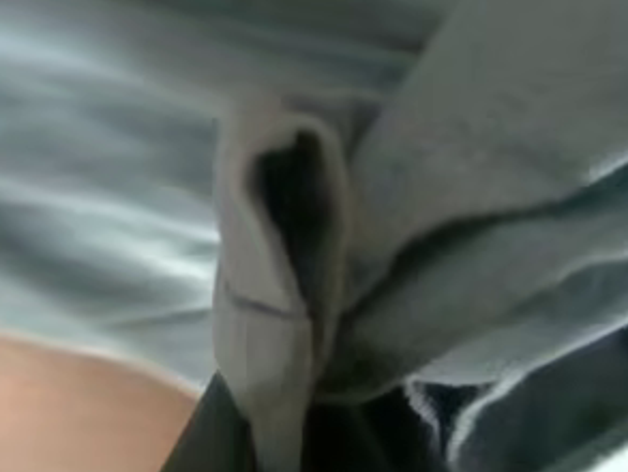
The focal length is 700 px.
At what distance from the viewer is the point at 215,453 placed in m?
0.074

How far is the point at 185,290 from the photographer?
7.63 inches

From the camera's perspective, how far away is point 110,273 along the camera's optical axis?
0.200 m

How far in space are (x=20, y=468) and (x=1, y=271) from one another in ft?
0.292

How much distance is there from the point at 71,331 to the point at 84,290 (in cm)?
1.8

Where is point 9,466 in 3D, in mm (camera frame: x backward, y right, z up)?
(-254, -114, -86)

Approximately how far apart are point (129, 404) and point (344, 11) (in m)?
0.147

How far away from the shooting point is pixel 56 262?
20.2 cm

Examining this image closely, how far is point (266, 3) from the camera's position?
0.486ft

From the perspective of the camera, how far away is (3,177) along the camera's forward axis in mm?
189

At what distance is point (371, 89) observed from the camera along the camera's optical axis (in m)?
0.147

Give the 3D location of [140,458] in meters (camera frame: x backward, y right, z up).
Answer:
(-0.236, -0.060, -0.076)

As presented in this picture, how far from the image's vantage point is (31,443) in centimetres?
24.6

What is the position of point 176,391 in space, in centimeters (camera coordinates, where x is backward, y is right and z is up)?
(-21.9, -4.4, -4.9)

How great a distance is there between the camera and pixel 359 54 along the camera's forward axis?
0.147 m

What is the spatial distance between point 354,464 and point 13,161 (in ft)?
0.489
